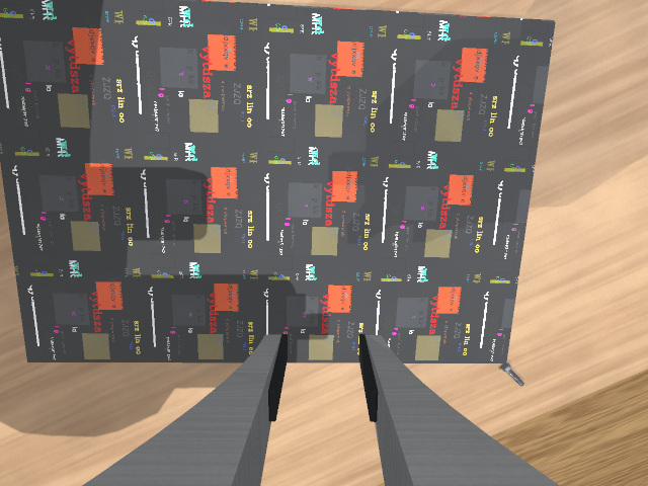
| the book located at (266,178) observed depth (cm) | 19 |
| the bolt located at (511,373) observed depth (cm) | 23 |
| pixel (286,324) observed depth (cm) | 20 |
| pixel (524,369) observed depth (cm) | 24 |
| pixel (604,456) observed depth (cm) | 105 |
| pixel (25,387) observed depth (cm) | 22 |
